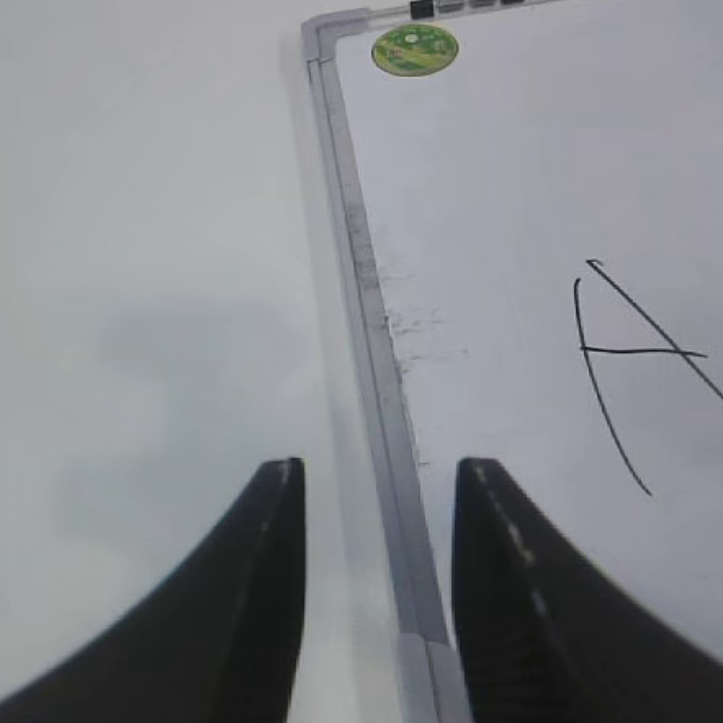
Prompt: Check: the board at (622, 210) lies to the left of the end effector?
Response: No

Prompt: I want to know how far the board is from the camera. (in cm) A rough figure will do. Don't use digits.
Response: Forty-two centimetres

